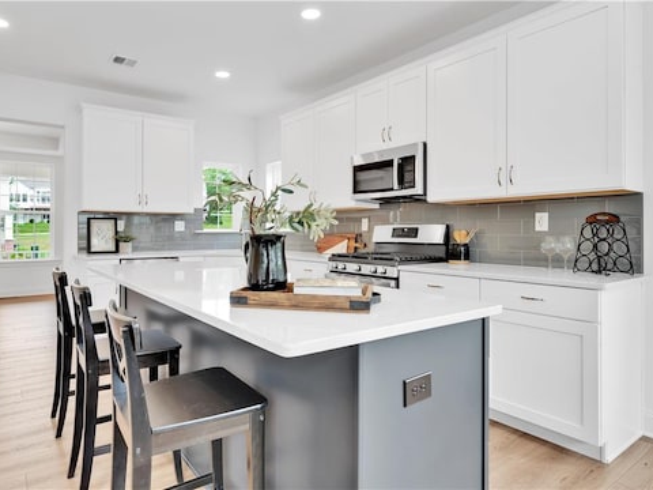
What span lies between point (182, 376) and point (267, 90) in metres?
3.90

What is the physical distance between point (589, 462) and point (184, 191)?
4305 millimetres

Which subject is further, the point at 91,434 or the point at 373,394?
the point at 91,434

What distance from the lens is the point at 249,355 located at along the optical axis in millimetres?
1595

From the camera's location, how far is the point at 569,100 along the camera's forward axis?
2537 millimetres

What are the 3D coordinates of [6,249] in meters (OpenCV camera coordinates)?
(-5.15, 0.08, 6.95)

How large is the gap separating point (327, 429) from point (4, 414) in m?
2.32

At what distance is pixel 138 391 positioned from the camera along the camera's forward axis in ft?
3.67

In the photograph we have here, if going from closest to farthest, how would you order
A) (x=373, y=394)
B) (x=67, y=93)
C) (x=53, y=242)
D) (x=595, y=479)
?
(x=373, y=394)
(x=595, y=479)
(x=67, y=93)
(x=53, y=242)

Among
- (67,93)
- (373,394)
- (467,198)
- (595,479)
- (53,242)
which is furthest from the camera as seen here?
(53,242)

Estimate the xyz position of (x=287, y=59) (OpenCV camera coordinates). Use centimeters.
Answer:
(-34, -161, 393)

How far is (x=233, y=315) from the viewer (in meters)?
1.28

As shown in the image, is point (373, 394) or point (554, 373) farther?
point (554, 373)

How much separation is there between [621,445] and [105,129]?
15.6 ft

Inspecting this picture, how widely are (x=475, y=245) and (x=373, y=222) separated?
110cm

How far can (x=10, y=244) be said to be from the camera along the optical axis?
6.99 m

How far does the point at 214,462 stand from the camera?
60.3 inches

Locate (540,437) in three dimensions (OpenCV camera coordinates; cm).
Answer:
(112, 101, 248)

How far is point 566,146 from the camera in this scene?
8.39 feet

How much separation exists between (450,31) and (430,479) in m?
3.19

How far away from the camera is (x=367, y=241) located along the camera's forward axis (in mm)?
4323

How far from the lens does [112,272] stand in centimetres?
239

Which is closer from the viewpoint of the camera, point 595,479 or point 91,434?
point 91,434
